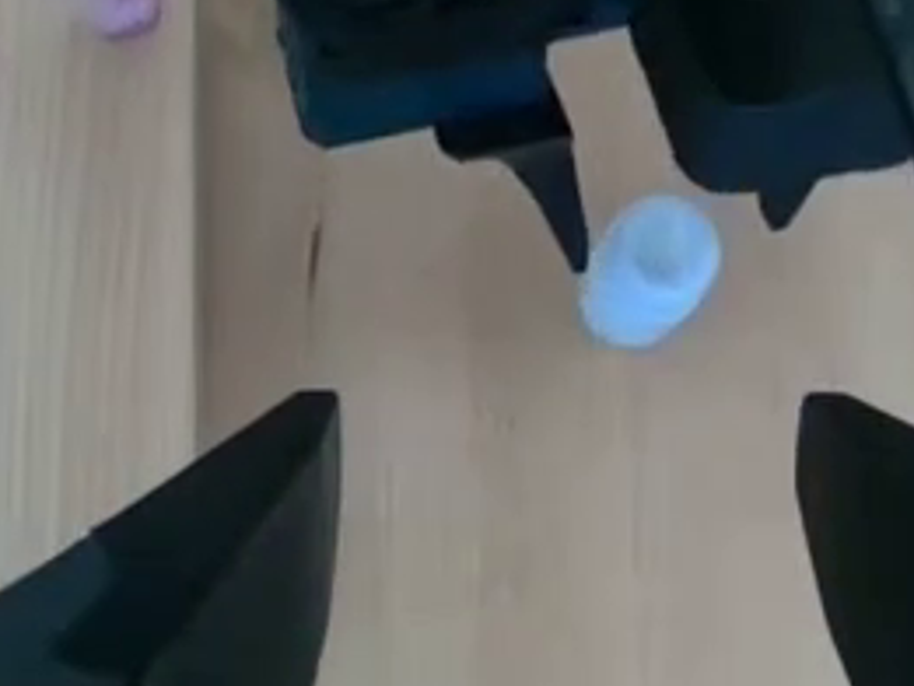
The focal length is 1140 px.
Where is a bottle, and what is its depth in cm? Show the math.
Pixel: (653, 278)
Edges: (606, 231), (693, 318)
Size in the image = sqrt((693 - 606)**2 + (318 - 231)**2) = 123 px
Real size ~ 3.7 cm
Depth = focal length * real size / size in the image = 1140 * 3.7 / 123 = 34.3 cm
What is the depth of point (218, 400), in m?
0.356
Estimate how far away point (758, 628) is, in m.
0.338
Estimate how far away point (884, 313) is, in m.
0.366
